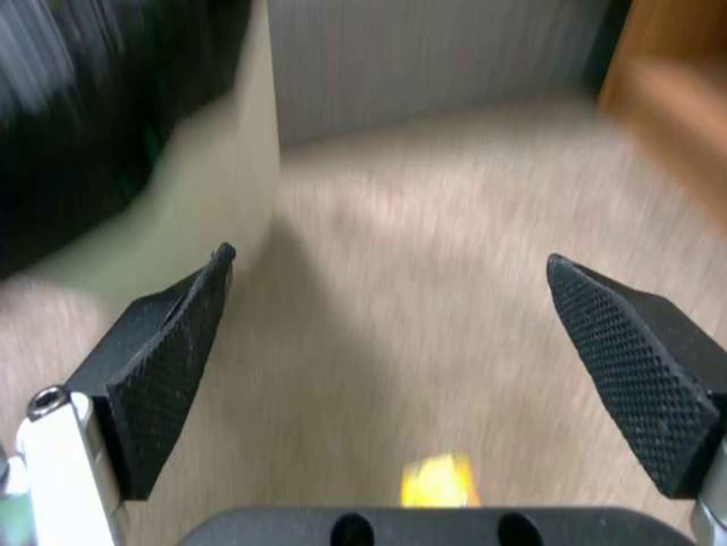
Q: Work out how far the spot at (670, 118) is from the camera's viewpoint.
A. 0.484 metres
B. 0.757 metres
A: A.
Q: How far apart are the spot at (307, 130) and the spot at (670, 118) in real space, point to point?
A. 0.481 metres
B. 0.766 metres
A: A.
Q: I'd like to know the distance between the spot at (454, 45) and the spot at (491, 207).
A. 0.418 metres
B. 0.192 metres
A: B.
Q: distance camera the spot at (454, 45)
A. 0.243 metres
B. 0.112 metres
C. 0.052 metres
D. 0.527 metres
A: D.
